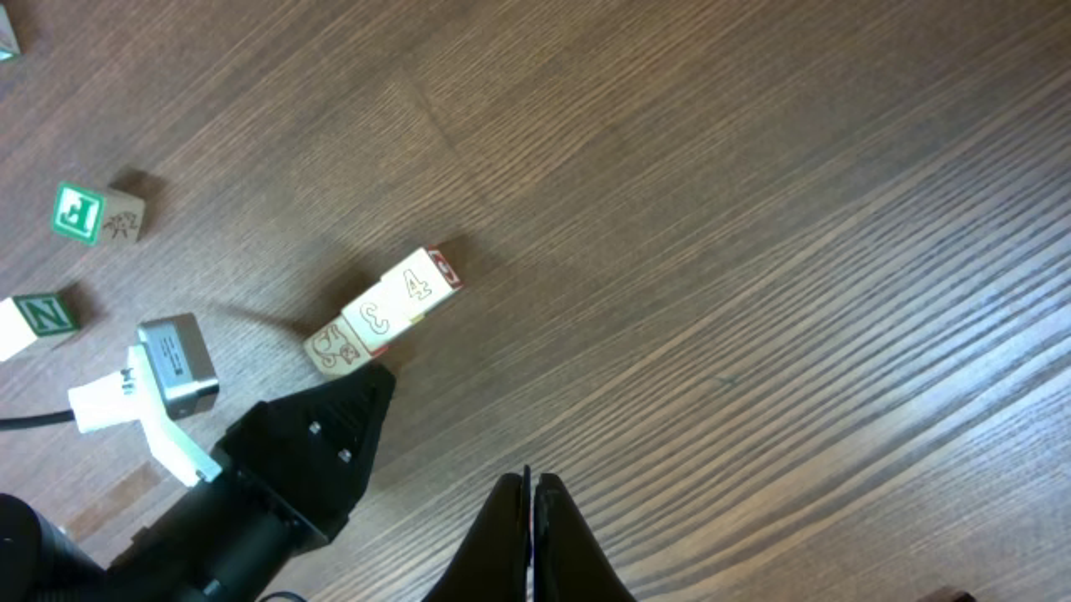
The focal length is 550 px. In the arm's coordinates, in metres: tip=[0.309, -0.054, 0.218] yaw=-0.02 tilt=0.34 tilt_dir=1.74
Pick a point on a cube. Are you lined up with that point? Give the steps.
Cube: at (39, 325)
Going straight down, the gripper lands at: (558, 320)
Error right in the picture ~ -0.315 m
Error up in the picture ~ -0.004 m
Picture right, in the arm's axes = (cos(yaw), sin(yaw)) = (cos(-0.02), sin(-0.02)) = (1.000, -0.020)
Picture up, in the arm's axes = (-sin(yaw), cos(yaw)) = (0.020, 1.000)
Move = error right * picture right + error up * picture up = -0.315 * (1.000, -0.020) + (-0.004) * (0.020, 1.000) = (-0.315, 0.002) m
New position = tip + move = (0.309, -0.054) + (-0.315, 0.002) = (-0.006, -0.052) m
Distance to move = sqrt((-0.315)**2 + 0.002**2) = 0.315 m
Lined up (within 0.02 m)? 0.315 >= 0.02, so no
